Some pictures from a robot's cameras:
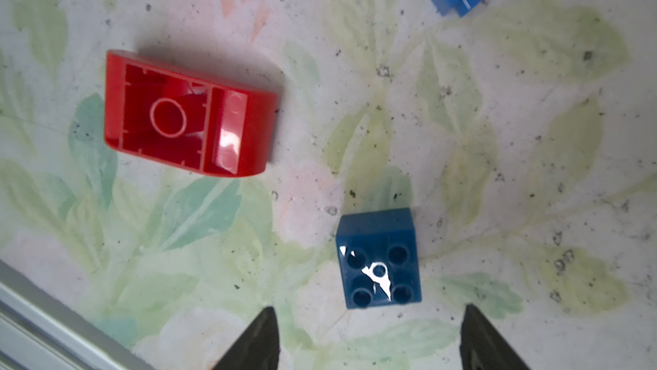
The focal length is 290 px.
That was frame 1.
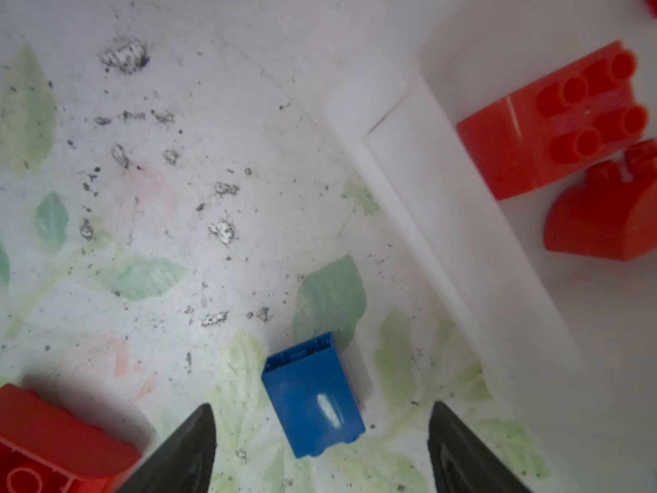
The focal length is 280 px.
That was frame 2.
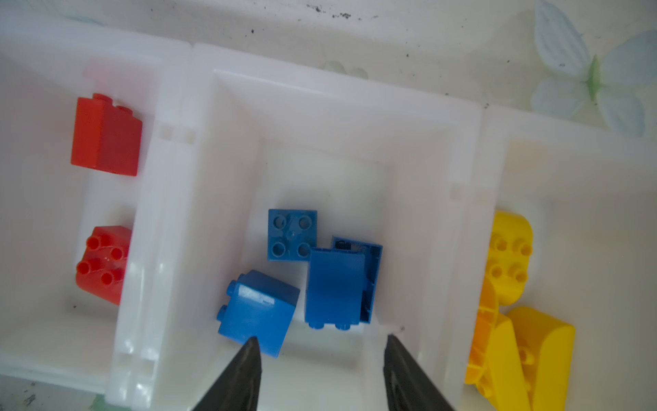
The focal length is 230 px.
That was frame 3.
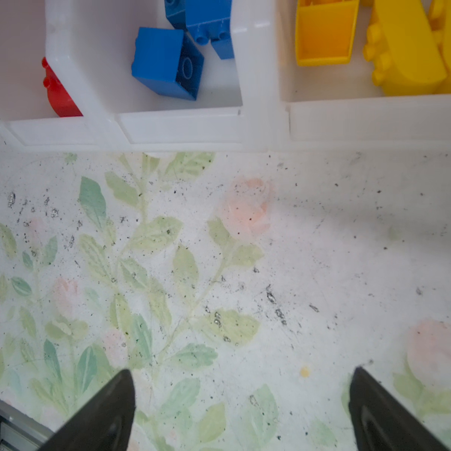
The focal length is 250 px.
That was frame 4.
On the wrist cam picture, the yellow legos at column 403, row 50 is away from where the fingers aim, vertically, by 0.110m up.
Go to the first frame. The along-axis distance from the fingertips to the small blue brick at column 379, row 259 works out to 0.025m.
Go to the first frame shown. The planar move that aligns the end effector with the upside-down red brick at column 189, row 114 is 0.073m left and 0.048m up.
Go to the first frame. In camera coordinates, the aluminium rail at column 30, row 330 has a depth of 0.162m.
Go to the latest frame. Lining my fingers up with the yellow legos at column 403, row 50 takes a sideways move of 0.085m right.
